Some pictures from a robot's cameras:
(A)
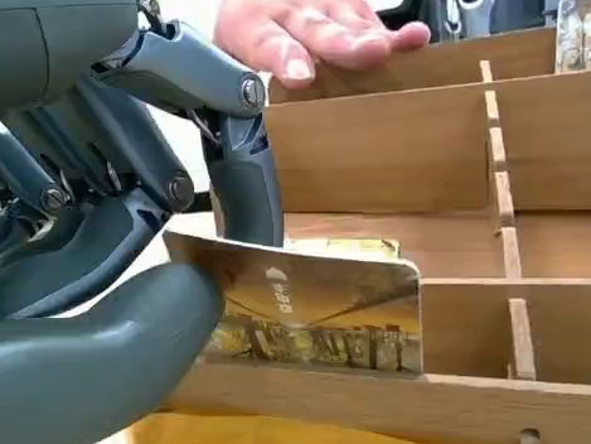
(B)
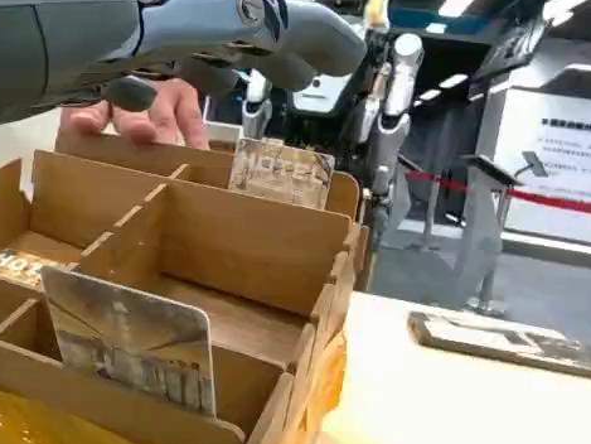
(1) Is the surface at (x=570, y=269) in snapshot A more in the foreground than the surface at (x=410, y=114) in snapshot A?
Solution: yes
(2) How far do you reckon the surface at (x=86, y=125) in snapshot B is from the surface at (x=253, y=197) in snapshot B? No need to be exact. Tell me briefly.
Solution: Best guess: 5 in.
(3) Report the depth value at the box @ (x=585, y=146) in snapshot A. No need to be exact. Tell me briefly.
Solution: I'd say 8 in.
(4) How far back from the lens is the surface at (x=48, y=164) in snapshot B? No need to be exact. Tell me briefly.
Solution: Estimated at 12 in.
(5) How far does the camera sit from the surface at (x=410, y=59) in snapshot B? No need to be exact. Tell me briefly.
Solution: Roughly 77 in.
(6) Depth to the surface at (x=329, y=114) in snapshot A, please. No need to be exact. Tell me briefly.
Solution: 9 in from the camera.
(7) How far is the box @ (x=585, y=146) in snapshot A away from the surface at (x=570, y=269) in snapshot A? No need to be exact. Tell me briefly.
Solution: My estimate is 2 in.
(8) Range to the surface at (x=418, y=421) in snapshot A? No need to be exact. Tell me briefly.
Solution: It's about 5 in away.
